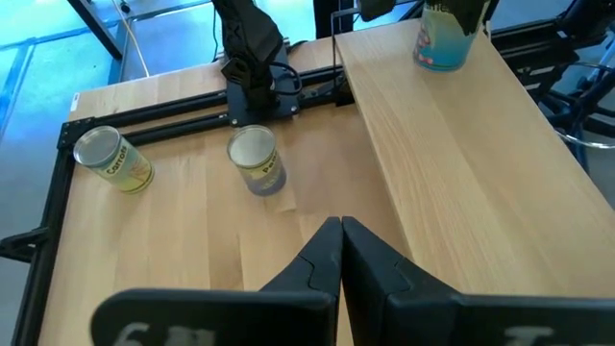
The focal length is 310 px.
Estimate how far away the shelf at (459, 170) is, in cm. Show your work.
Real size ≈ 19.8 cm
Edge pixels: (388, 192), (561, 141)
Apparent size = sqrt((561 - 388)^2 + (192 - 141)^2) = 180 px
Depth = focal length * real size / apparent size = 310 * 19.8 / 180 = 34.1 cm
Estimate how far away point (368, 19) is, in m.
0.282
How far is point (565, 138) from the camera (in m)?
1.324
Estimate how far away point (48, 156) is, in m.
1.665
